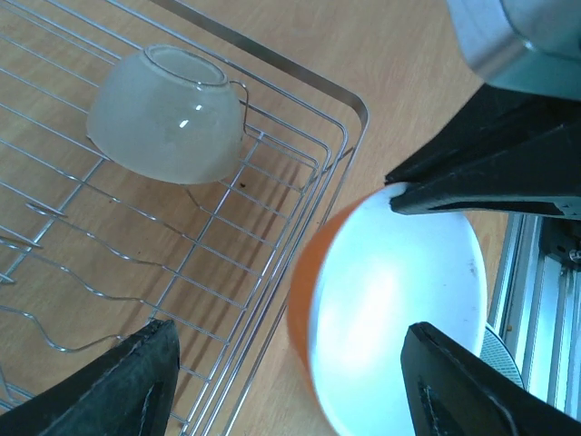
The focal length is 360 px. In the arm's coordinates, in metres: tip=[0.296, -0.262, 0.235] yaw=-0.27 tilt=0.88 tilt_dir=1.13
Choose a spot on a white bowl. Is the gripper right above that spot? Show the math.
White bowl: pixel (164, 118)
Where the gripper would land: (235, 359)
Error right in the picture ≈ -0.065 m
Error up in the picture ≈ 0.140 m
Picture right, in the arm's axes = (cos(yaw), sin(yaw)) = (cos(-0.27), sin(-0.27)) = (0.964, -0.267)
Picture up, in the arm's axes = (-sin(yaw), cos(yaw)) = (0.267, 0.964)
Move = error right · picture right + error up · picture up = -0.065 · (0.964, -0.267) + 0.140 · (0.267, 0.964) = (-0.025, 0.152) m
New position = tip + move = (0.296, -0.262) + (-0.025, 0.152) = (0.271, -0.110) m
Distance to move = √((-0.025)² + 0.152²) = 0.154 m
Lined up (within 0.02 m)? 0.154 ≥ 0.02, so no
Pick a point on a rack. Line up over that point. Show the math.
Rack: pixel (110, 249)
Where the gripper would land: (235, 359)
Error right in the picture ≈ -0.115 m
Error up in the picture ≈ 0.086 m
Picture right, in the arm's axes = (cos(yaw), sin(yaw)) = (cos(-0.27), sin(-0.27)) = (0.964, -0.267)
Picture up, in the arm's axes = (-sin(yaw), cos(yaw)) = (0.267, 0.964)
Move = error right · picture right + error up · picture up = -0.115 · (0.964, -0.267) + 0.086 · (0.267, 0.964) = (-0.088, 0.114) m
New position = tip + move = (0.296, -0.262) + (-0.088, 0.114) = (0.208, -0.148) m
Distance to move = √((-0.088)² + 0.114²) = 0.144 m
Lined up before the move (within 0.02 m)? 0.144 ≥ 0.02, so no
